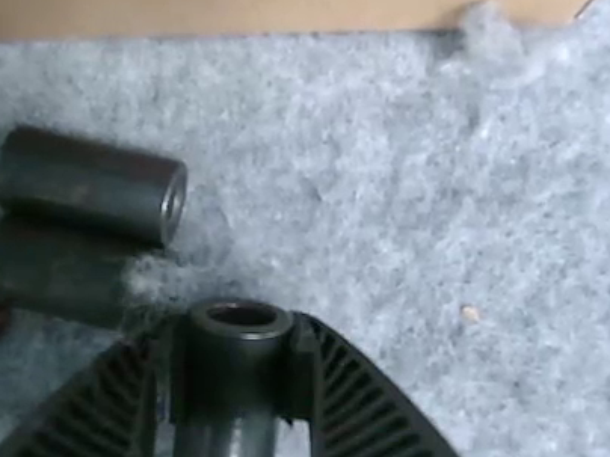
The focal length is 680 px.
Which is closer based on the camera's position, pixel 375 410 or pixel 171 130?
pixel 375 410

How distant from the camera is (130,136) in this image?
14.3cm

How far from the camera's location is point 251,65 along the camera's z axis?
0.147 metres

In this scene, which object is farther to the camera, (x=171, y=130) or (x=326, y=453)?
(x=171, y=130)

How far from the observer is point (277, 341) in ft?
0.367

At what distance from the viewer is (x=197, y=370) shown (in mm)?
111

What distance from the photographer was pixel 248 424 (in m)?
0.112

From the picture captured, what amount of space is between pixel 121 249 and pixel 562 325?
88 millimetres

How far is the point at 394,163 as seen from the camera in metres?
0.145

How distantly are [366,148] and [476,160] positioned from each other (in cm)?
2.3

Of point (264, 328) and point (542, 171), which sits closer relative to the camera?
point (264, 328)

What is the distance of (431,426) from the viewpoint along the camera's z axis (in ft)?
0.315

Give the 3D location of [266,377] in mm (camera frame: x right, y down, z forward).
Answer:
(-6, 24, 112)

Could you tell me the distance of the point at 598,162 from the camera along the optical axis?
5.80 inches

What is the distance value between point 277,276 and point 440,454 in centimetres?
5.6

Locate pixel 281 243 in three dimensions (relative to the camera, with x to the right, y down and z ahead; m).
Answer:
(-0.005, 0.003, 0.140)

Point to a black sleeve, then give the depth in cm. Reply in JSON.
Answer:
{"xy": [224, 426], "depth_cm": 11.1}

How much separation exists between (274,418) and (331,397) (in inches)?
0.65
